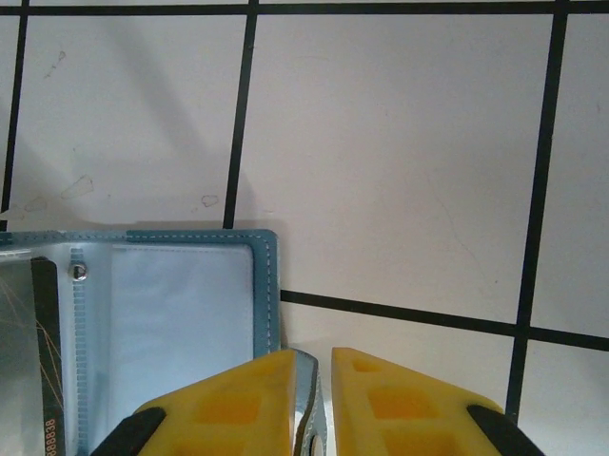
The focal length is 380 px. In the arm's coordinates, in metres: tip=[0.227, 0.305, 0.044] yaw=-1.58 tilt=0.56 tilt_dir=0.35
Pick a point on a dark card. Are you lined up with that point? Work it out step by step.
Dark card: pixel (44, 352)
Going straight down, the gripper lands at: (333, 339)
Gap right in the image ≈ -0.099 m
Gap up in the image ≈ -0.004 m
Image right, in the arm's axes = (cos(yaw), sin(yaw)) = (cos(-1.58), sin(-1.58)) = (-0.009, -1.000)
Image up, in the arm's axes = (-sin(yaw), cos(yaw)) = (1.000, -0.009)
Move = gap right · image right + gap up · image up = -0.099 · (-0.009, -1.000) + (-0.004) · (1.000, -0.009) = (-0.003, 0.099) m
New position = tip + move = (0.227, 0.305) + (-0.003, 0.099) = (0.224, 0.404) m
Distance to move = √((-0.003)² + 0.099²) = 0.099 m
Lined up (within 0.02 m)? 0.099 ≥ 0.02, so no
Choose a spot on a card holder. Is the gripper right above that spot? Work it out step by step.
Card holder: pixel (182, 314)
Going straight down, the gripper lands at: (333, 339)
Gap right in the image ≈ -0.052 m
Gap up in the image ≈ 0.009 m
Image right, in the arm's axes = (cos(yaw), sin(yaw)) = (cos(-1.58), sin(-1.58)) = (-0.009, -1.000)
Image up, in the arm's axes = (-sin(yaw), cos(yaw)) = (1.000, -0.009)
Move = gap right · image right + gap up · image up = -0.052 · (-0.009, -1.000) + 0.009 · (1.000, -0.009) = (0.009, 0.052) m
New position = tip + move = (0.227, 0.305) + (0.009, 0.052) = (0.236, 0.357) m
Distance to move = √(0.009² + 0.052²) = 0.053 m
Lined up (within 0.02 m)? 0.053 ≥ 0.02, so no
